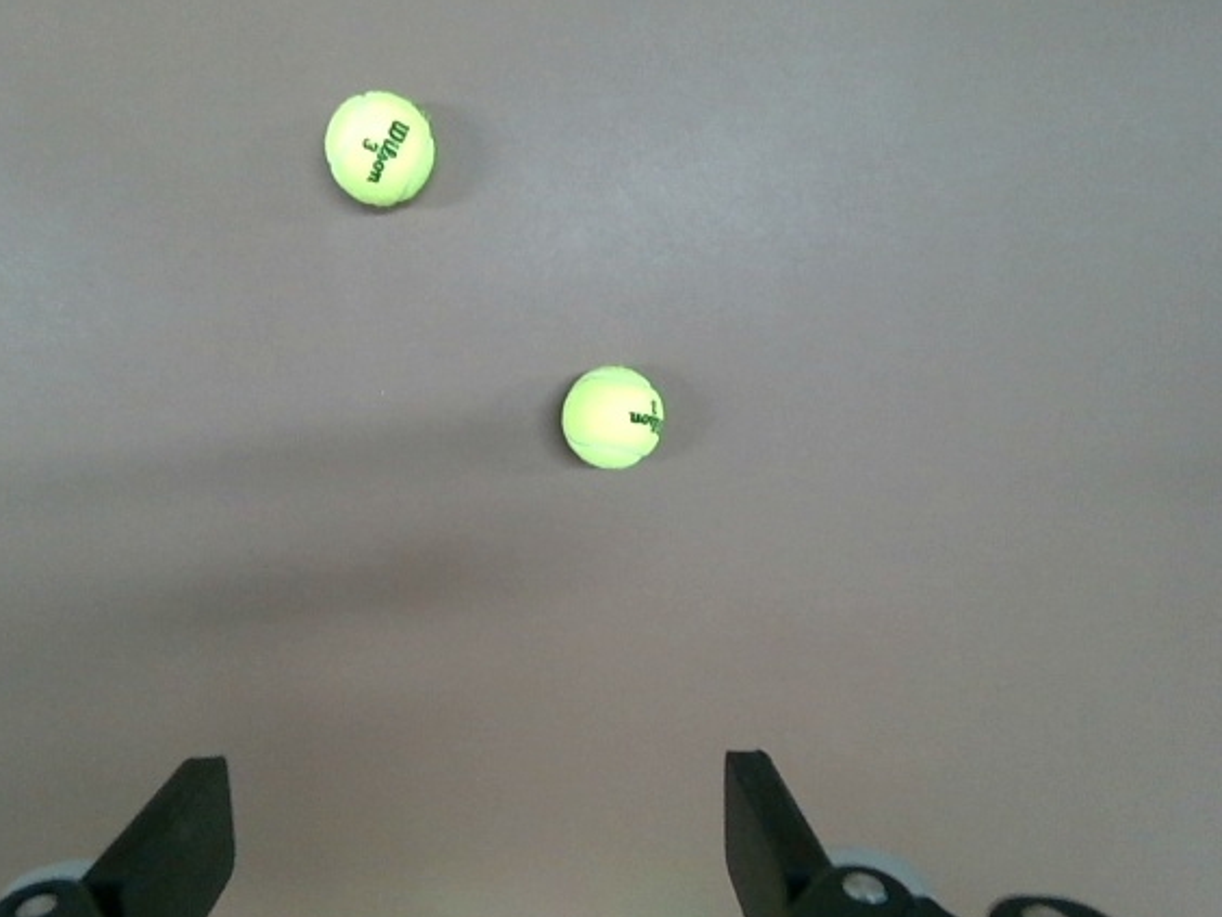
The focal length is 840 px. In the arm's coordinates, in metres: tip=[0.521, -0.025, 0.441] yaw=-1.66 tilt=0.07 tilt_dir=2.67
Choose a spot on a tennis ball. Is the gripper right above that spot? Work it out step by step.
Tennis ball: at (382, 150)
Where the gripper would land: (527, 435)
Offset right in the image ≈ -0.084 m
Offset up in the image ≈ 0.185 m
Image right, in the arm's axes = (cos(yaw), sin(yaw)) = (cos(-1.66), sin(-1.66)) = (-0.089, -0.996)
Image up, in the arm's axes = (-sin(yaw), cos(yaw)) = (0.996, -0.089)
Move = offset right * image right + offset up * image up = -0.084 * (-0.089, -0.996) + 0.185 * (0.996, -0.089) = (0.192, 0.067) m
New position = tip + move = (0.521, -0.025) + (0.192, 0.067) = (0.713, 0.042) m
Distance to move = sqrt(0.192^2 + 0.067^2) = 0.203 m
Lined up (within 0.02 m)? 0.203 >= 0.02, so no
